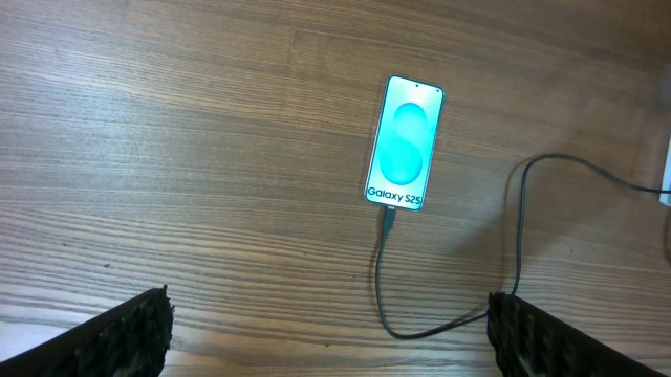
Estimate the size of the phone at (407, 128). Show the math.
Physical size ≈ 14.4 cm
Edge pixels: (392, 205), (417, 82)
Apparent size = √((417 − 392)² + (205 − 82)²) = 126 px
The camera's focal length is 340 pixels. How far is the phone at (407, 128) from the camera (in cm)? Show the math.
Distance = focal length × physical size / apparent size = 340 × 14.4 / 126 = 38.9 cm
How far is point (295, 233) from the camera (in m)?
0.38
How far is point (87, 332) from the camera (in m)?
0.07
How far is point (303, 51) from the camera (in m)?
0.37
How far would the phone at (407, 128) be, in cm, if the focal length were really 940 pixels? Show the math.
Distance = focal length × physical size / apparent size = 940 × 14.4 / 126 = 107.4 cm
